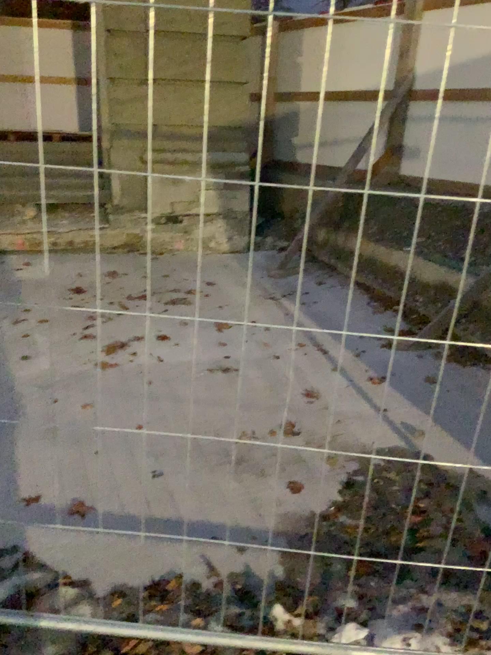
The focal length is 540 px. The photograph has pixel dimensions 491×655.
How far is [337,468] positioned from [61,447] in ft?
4.36

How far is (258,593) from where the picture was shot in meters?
1.86

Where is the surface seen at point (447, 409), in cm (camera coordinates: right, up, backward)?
(119, -52, -318)

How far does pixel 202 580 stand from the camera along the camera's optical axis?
1.91 metres

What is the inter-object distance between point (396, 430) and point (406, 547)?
906 millimetres

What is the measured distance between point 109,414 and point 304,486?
1.09 m

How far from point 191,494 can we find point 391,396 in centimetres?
147

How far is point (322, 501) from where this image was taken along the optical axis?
2.35 metres

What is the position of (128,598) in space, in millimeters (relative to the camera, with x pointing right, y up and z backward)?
(-389, -928, -1804)

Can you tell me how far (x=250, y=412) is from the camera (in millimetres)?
3023

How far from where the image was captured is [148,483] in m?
2.37

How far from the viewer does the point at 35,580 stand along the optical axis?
6.08ft

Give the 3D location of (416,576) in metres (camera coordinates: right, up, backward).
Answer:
(0.62, -0.91, -1.94)

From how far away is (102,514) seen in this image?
7.14 feet

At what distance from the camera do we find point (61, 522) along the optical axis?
212 cm

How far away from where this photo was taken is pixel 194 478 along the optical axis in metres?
2.44

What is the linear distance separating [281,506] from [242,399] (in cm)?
89
